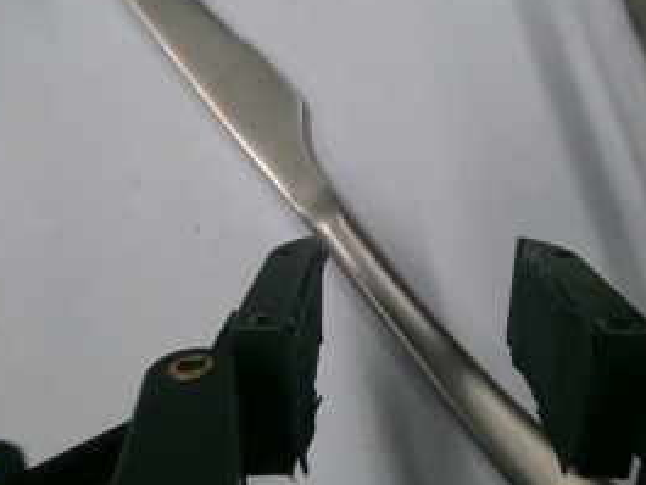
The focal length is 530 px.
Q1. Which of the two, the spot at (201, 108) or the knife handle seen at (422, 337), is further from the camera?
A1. the spot at (201, 108)

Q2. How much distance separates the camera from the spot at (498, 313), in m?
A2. about 0.135m

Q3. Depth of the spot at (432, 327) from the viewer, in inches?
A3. about 5.2in

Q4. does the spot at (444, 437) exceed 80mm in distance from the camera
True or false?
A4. true

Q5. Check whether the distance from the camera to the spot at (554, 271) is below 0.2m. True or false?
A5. true

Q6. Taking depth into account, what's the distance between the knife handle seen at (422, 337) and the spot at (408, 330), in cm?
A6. about 0.4cm

